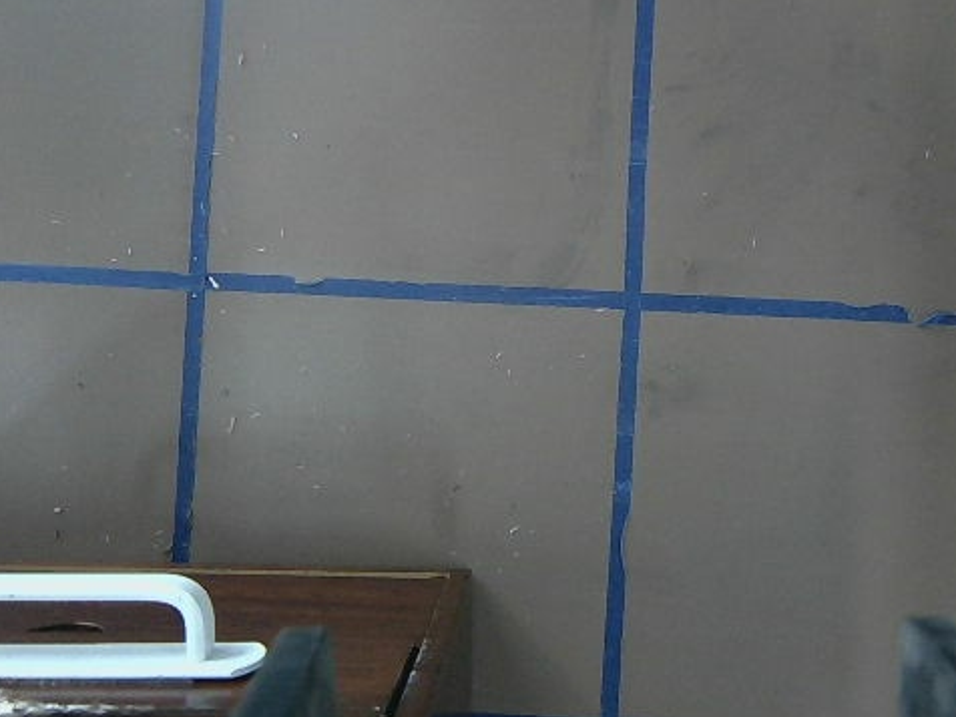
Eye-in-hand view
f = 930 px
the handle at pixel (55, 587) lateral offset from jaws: left by 22.9 centimetres
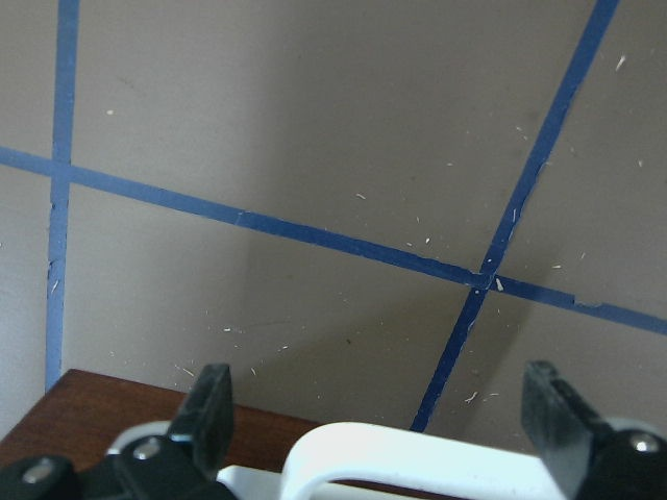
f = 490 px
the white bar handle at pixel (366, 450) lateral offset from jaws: left by 0.3 centimetres
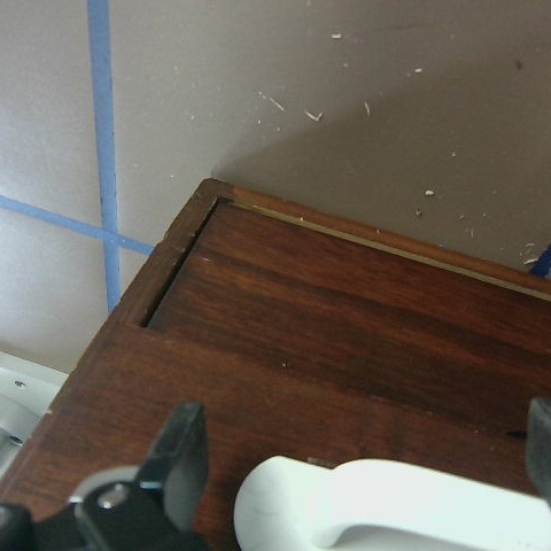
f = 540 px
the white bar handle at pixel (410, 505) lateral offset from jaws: right by 1.6 centimetres
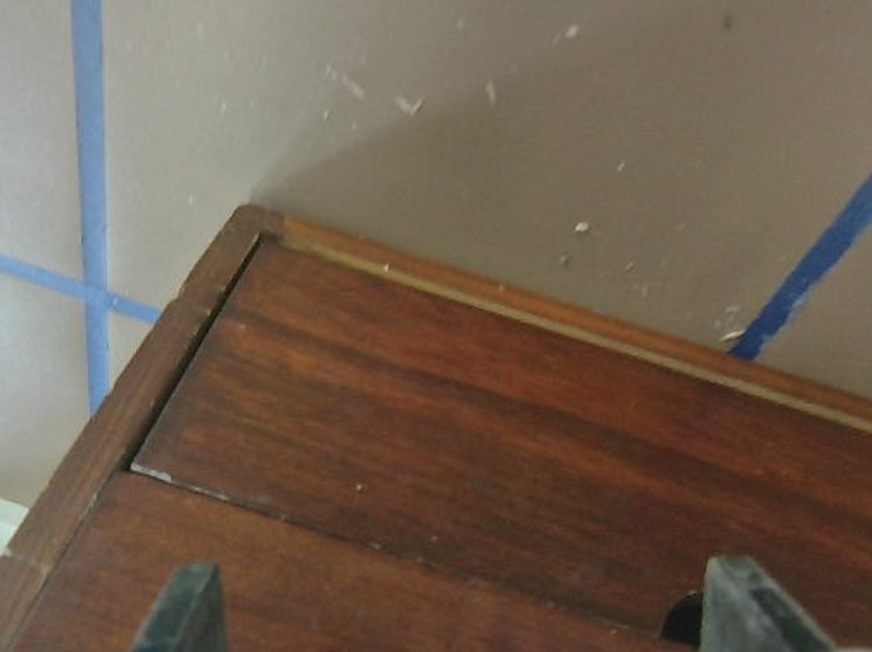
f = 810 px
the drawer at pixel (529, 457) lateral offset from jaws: right by 2.2 centimetres
